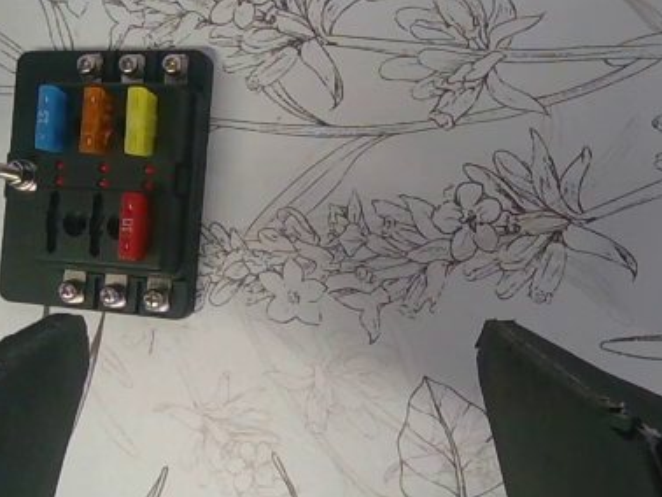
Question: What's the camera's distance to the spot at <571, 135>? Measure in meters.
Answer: 0.197 meters.

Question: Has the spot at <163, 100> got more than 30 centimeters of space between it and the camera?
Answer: No.

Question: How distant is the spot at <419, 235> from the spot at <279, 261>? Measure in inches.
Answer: 1.7 inches.

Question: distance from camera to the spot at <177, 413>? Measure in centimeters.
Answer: 21.9 centimeters.

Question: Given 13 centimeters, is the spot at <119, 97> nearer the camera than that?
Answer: No.

